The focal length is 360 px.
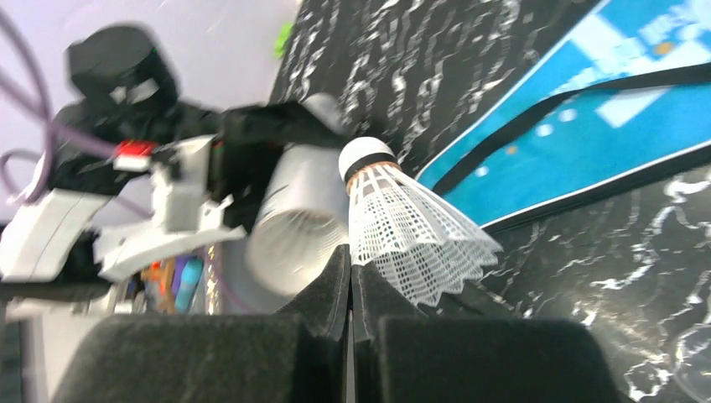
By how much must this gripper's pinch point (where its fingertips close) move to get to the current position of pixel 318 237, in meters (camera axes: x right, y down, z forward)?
(-0.023, 0.001, 0.085)

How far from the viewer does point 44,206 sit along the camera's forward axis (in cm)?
34.8

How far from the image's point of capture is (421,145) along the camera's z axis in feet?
1.61

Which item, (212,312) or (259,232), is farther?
(212,312)

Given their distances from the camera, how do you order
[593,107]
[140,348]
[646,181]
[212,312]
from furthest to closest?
1. [212,312]
2. [593,107]
3. [646,181]
4. [140,348]

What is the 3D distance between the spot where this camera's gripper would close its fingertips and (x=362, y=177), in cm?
3.3

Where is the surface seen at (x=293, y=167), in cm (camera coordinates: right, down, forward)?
(-4.9, -2.9, 28.2)

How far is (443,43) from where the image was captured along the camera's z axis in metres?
0.48

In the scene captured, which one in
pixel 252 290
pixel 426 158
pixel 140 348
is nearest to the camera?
pixel 140 348

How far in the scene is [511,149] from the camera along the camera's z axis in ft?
1.29

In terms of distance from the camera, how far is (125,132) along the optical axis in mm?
314

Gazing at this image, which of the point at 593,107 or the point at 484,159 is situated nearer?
the point at 593,107

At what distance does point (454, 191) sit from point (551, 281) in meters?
0.14

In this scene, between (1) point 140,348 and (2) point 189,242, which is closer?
(1) point 140,348

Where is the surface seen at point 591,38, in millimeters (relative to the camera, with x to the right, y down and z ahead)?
(226, -160, 343)

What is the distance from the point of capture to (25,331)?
7.387ft

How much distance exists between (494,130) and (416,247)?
1.049 ft

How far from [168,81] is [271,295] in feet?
1.60

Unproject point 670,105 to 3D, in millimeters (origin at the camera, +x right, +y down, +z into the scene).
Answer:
(267, -85, 305)

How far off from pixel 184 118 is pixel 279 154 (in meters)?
0.09

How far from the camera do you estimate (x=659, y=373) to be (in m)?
0.31

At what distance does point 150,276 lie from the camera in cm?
104.4

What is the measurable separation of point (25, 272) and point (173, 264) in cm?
57.4

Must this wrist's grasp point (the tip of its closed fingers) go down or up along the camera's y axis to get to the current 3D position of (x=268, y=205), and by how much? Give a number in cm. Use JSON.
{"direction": "up", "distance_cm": 2.0}

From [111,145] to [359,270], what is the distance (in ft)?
1.00

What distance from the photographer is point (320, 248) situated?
0.768 feet

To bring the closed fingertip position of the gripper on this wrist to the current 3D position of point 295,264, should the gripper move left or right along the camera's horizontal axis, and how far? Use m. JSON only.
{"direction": "left", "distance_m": 0.037}
